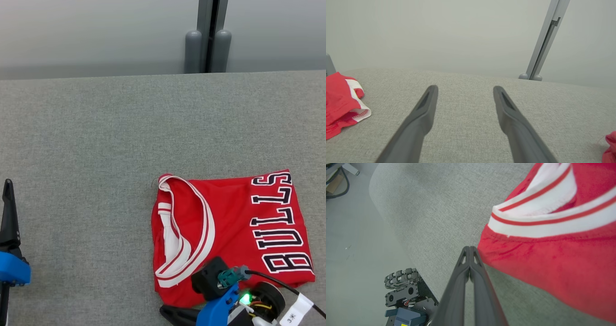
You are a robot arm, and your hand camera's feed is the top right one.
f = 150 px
By my estimate, the surface at (335, 125) is 0.20m from the camera.
From the viewpoint of this photo, the surface at (448, 88) is 0.32m away.
Relative to the camera, the surface at (552, 12) sits at a depth of 0.56m.
Measured point to point, the surface at (552, 12) and the surface at (471, 96) are 0.51m apart.
From the lens, the surface at (471, 96) is about 0.30m away.
Between the surface at (569, 1) and the surface at (574, 121), the one that comes first in depth is the surface at (574, 121).
